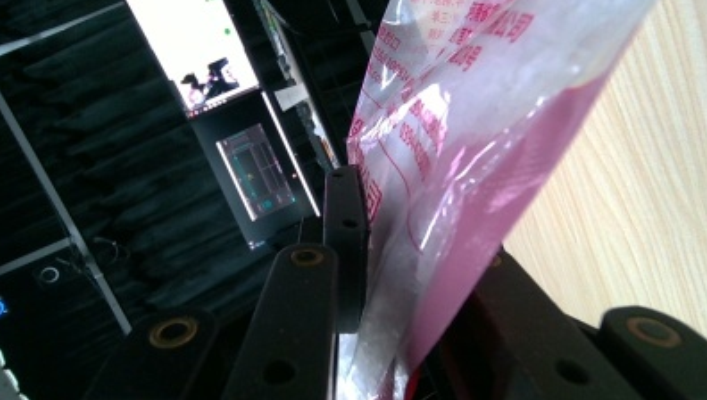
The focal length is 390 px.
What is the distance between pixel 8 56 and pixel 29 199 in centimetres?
88.2

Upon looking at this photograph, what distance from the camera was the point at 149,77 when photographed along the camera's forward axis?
2.395 m

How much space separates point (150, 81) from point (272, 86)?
3.593 feet

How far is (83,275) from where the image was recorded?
2.525 metres

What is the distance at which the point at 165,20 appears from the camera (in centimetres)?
169.2

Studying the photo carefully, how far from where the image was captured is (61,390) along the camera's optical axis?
2.617 metres

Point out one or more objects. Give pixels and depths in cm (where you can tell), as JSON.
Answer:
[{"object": "bag", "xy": [472, 120]}, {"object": "lit screen", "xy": [190, 40], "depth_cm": 172.2}]

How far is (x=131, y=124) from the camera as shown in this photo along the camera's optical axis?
2419mm

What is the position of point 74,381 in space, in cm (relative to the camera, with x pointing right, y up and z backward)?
(-191.9, -124.5, -261.8)

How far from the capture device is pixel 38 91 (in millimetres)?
2376

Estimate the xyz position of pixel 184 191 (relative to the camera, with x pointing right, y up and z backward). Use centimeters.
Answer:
(-109.0, 5.2, -248.6)

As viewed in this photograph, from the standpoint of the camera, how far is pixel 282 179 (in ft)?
6.275

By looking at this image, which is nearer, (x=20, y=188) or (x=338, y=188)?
(x=338, y=188)

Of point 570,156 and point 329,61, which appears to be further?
point 329,61

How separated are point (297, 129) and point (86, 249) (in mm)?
1744

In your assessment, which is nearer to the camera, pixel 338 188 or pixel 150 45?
pixel 338 188

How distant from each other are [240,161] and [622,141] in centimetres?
179.3

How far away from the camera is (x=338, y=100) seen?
2065mm
